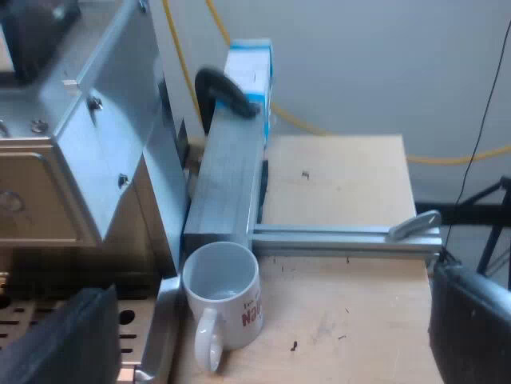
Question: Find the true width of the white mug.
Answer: The real-world width of the white mug is close to 2.9 in.

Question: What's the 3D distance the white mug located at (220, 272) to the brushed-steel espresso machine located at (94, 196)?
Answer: As the crow flies, the white mug located at (220, 272) to the brushed-steel espresso machine located at (94, 196) is 9.1 in.

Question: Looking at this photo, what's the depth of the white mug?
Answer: The white mug appears at a camera distance of 22.0 in.

